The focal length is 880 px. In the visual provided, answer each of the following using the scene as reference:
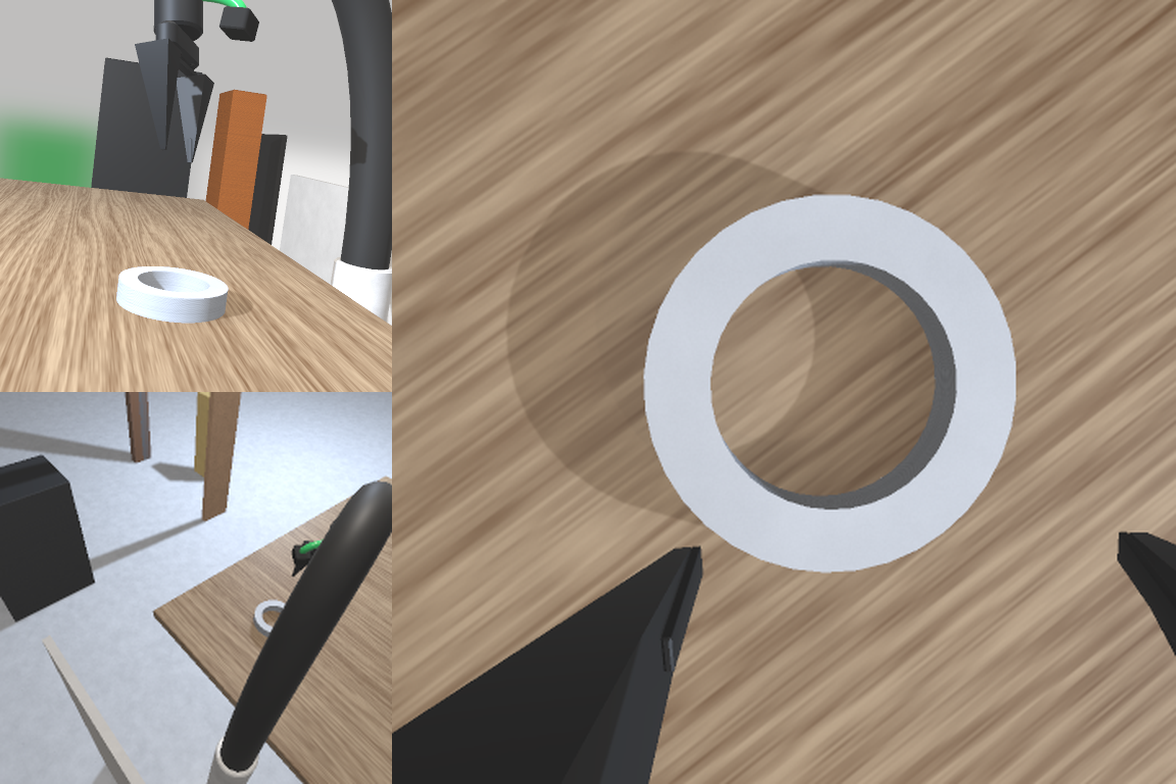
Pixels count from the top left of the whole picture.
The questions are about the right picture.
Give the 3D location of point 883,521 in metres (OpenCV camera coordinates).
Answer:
(0.031, 0.040, 0.270)

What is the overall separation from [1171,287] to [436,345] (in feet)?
0.804

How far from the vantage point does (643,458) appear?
0.933 ft

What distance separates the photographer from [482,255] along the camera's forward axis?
0.903 ft

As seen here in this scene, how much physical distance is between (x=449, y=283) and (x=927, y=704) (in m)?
0.209

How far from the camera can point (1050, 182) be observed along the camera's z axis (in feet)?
0.966

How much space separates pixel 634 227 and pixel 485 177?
47 millimetres

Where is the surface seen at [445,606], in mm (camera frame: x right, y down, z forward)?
(-106, 68, 280)

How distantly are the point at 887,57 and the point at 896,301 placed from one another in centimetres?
7.9

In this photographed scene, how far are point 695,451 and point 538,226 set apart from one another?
8.7 cm

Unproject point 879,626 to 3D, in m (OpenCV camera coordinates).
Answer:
(0.033, 0.080, 0.297)

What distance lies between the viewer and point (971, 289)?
269 mm

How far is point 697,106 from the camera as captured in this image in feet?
0.918

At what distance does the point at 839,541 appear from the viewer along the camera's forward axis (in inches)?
10.58

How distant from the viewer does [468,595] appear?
0.921 feet

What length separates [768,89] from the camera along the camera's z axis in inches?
11.10

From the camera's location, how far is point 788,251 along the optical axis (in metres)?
0.262

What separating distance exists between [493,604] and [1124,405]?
22.1 centimetres
